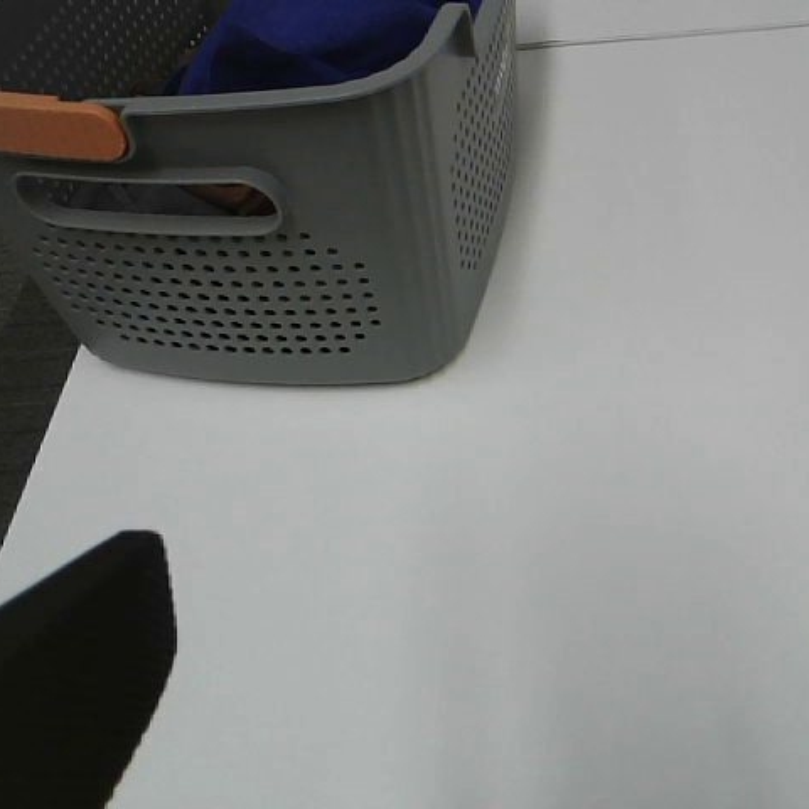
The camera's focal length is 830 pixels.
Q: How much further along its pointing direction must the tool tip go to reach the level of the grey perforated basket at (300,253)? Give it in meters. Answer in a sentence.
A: Looking down the gripper's axis, the fingertips are behind the grey perforated basket at (300,253) by 0.272 meters.
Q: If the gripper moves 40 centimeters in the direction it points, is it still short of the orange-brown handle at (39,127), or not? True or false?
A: false
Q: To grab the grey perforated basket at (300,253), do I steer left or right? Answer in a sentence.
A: To reach the grey perforated basket at (300,253), the hand has to go left.
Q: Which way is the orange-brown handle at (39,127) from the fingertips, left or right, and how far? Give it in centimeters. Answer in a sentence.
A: The TCP must translate sideways to align with the orange-brown handle at (39,127), by 17.5 centimeters to the left.
